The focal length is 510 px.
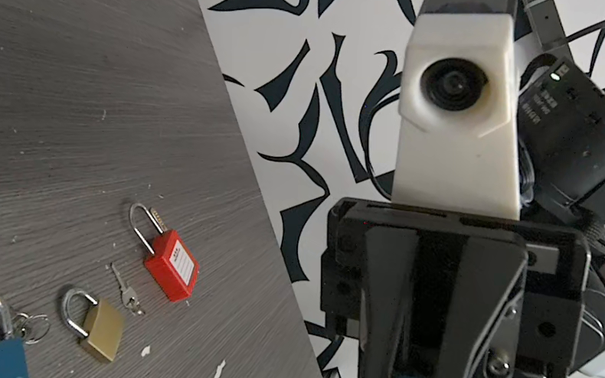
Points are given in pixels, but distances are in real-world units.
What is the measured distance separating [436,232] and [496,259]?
2.3 cm

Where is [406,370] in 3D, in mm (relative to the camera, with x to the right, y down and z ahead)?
(33, 54, 162)

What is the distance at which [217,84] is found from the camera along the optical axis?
728 mm

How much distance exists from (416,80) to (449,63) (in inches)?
0.43

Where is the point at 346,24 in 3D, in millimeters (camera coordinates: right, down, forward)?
(67, -233, 782)

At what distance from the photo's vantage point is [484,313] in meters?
0.17

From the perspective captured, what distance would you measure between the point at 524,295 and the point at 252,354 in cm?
42.7

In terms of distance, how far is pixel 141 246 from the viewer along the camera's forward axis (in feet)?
1.44

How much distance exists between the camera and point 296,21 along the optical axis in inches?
31.48

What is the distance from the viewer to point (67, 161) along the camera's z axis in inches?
15.09

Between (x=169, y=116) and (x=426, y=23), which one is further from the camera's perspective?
(x=169, y=116)

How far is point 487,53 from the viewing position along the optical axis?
15.7 centimetres

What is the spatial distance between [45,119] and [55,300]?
12.7 centimetres

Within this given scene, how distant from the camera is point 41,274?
0.33 metres

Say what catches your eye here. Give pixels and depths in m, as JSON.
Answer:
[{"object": "small loose key", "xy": [125, 292], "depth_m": 0.398}]

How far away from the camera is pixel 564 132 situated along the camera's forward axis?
9.81 inches

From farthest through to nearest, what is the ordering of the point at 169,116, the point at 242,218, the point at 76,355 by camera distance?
the point at 242,218
the point at 169,116
the point at 76,355

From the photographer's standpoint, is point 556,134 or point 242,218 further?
point 242,218
